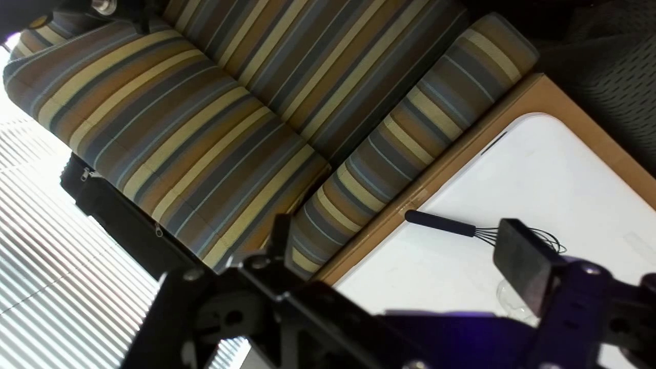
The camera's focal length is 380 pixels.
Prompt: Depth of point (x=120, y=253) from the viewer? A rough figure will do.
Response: approximately 125 centimeters

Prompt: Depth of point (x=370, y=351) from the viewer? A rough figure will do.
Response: approximately 7 centimeters

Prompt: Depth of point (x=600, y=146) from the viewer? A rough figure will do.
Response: approximately 63 centimeters

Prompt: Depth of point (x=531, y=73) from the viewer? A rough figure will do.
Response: approximately 71 centimeters

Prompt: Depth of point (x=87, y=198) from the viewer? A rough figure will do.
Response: approximately 120 centimeters

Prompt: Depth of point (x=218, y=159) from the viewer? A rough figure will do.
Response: approximately 81 centimeters

